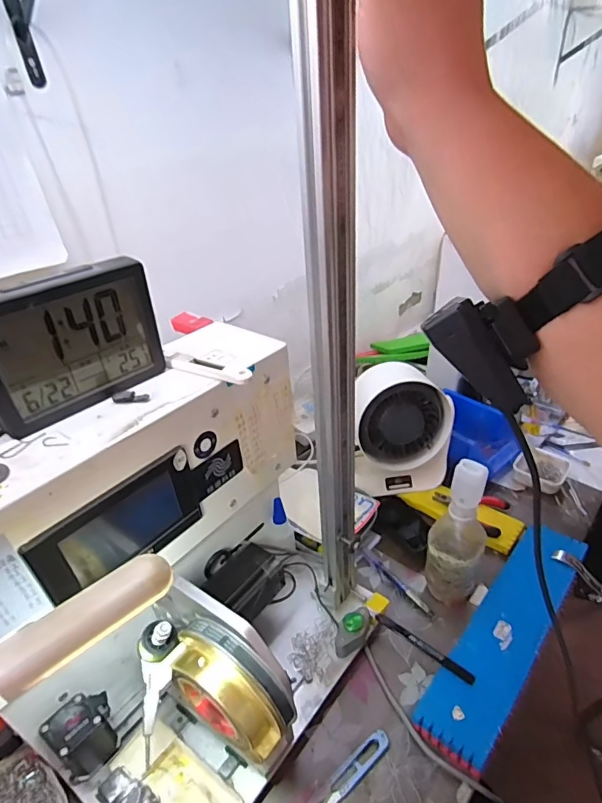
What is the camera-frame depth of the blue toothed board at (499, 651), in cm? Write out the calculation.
Edge pixels: (552, 529), (443, 755)
Physical size across the view ≈ 30.7 cm
Size in the image = √((552 - 443)² + (755 - 529)²) = 251 px
Focal length ≈ 470 px
Depth = focal length × physical size / size in the image = 470 × 30.7 / 251 = 57.5 cm
